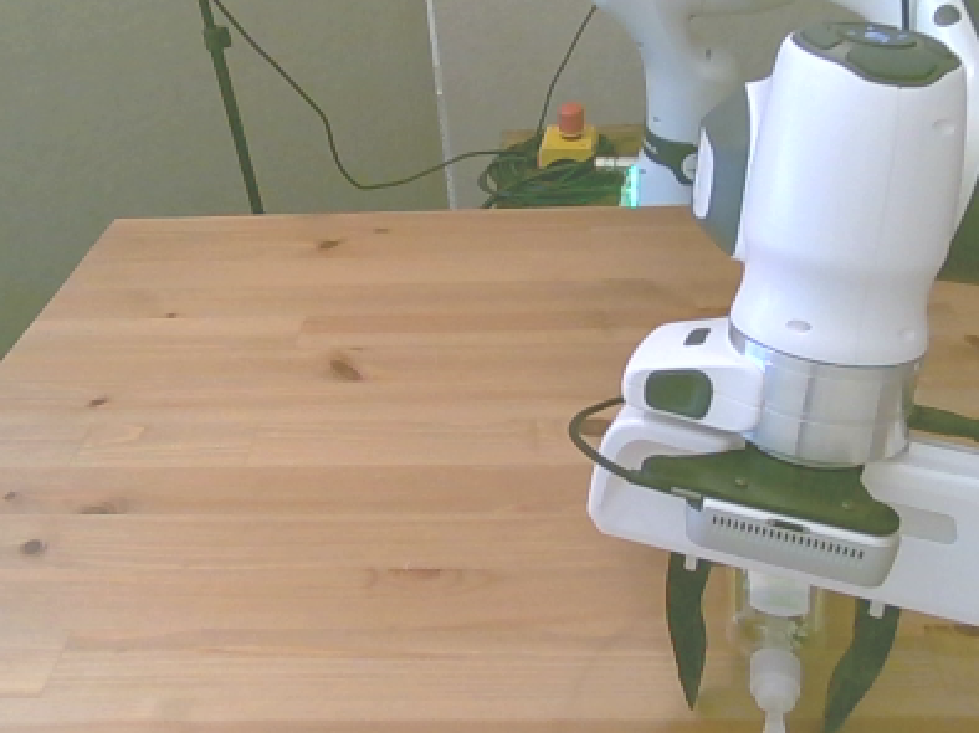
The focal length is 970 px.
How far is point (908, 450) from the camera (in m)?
0.438
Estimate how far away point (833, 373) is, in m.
0.403
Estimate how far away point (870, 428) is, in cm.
41.4
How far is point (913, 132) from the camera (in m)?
0.373
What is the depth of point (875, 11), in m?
0.581
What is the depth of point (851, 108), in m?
0.375
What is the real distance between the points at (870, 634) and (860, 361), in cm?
15.4
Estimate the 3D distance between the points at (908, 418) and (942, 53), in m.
0.157
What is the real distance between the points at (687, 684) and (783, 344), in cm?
21.3
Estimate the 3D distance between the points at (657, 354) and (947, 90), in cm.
17.0
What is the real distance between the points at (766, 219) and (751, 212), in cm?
1.2
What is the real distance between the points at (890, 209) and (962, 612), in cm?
19.5
